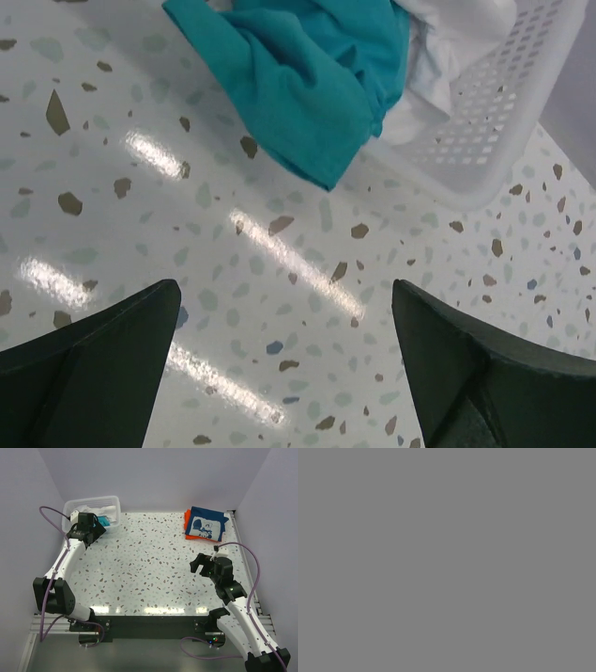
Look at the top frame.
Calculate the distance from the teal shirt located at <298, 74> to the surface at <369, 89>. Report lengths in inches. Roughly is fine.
2 in
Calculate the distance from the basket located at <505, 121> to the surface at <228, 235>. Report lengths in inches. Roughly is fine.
10 in
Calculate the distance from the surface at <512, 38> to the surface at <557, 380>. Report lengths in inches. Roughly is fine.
14 in
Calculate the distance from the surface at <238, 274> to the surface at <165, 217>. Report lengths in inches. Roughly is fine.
3 in
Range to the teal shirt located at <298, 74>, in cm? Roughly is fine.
20 cm
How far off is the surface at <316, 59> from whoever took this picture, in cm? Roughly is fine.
20 cm
